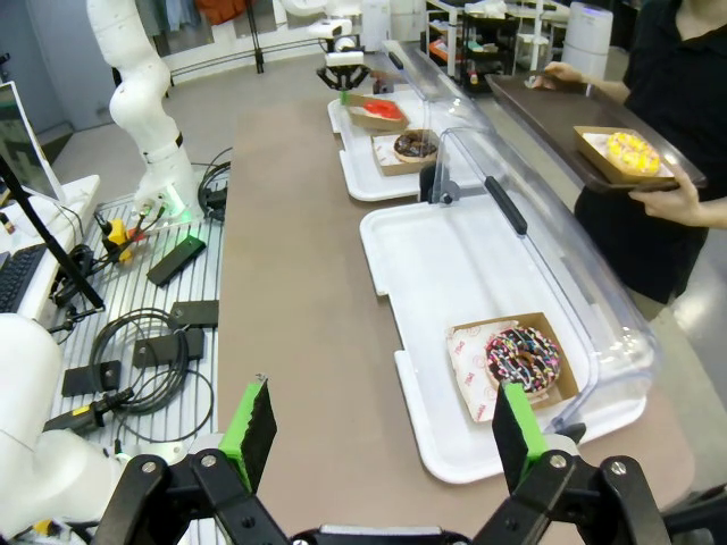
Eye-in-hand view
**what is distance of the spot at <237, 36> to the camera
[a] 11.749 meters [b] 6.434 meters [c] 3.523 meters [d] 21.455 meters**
c

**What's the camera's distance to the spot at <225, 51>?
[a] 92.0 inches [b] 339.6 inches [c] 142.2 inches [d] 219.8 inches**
c

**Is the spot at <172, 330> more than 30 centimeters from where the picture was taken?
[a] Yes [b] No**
a

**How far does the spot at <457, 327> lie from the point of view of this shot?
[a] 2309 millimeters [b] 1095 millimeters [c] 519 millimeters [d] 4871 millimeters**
c

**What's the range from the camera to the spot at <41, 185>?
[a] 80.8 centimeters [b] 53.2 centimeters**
a

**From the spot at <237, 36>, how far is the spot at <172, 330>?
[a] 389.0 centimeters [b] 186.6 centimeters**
a

